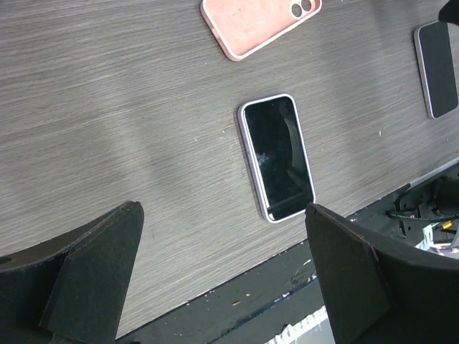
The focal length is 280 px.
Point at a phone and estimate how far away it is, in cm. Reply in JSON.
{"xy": [268, 120], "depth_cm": 33.6}
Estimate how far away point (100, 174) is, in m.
0.281
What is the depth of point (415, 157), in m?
0.455
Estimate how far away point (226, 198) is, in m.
0.335
